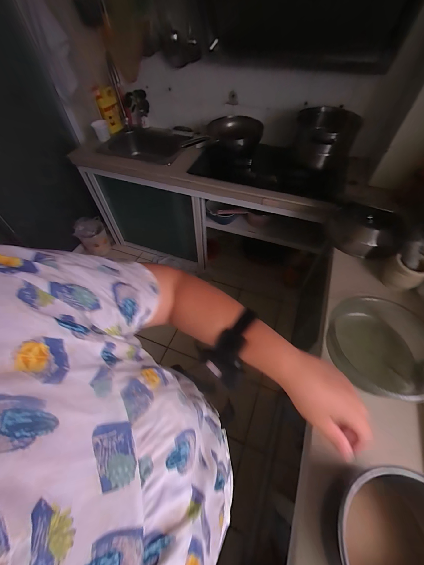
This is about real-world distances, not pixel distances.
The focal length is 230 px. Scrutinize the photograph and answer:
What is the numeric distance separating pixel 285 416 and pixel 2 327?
1.33m

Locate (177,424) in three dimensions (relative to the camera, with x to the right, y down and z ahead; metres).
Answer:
(-0.032, 0.134, 0.215)

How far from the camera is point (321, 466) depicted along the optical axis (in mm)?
514

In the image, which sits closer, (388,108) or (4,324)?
(4,324)

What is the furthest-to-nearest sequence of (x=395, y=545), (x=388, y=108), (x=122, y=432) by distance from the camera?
(x=388, y=108)
(x=395, y=545)
(x=122, y=432)

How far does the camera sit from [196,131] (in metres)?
1.39

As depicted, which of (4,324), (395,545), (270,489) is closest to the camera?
(4,324)

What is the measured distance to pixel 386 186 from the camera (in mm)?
1123

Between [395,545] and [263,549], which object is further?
[263,549]

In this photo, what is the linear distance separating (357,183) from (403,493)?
120.5cm

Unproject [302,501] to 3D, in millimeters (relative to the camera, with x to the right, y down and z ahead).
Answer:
(197, 478, 500)

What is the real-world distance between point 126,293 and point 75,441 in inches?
4.97

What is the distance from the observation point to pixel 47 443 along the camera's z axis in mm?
153

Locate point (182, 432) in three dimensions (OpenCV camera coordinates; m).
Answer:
(-0.027, 0.141, 0.215)

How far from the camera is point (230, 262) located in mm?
1839

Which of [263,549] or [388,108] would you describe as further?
[388,108]

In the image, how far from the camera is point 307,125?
1.20 m

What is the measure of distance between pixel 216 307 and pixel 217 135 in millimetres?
1360

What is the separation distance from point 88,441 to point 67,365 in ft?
0.19

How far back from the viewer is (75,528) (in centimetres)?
14.6

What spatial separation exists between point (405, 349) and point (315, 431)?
0.35 metres

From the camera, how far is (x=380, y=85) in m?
1.07

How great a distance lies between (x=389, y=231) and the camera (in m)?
0.89
